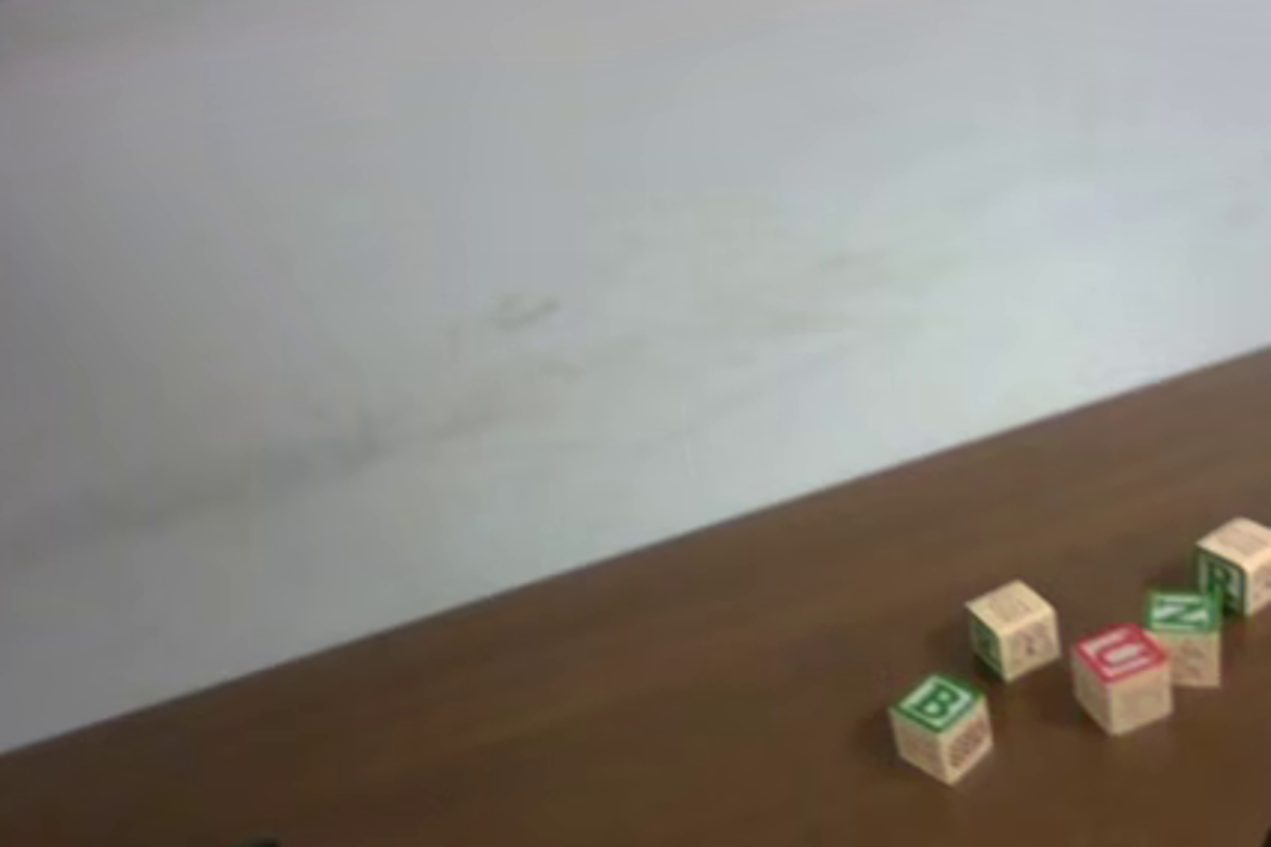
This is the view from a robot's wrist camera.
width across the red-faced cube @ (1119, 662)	0.04 m
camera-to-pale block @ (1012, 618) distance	0.45 m
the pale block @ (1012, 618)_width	0.04 m
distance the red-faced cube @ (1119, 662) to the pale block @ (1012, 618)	0.06 m
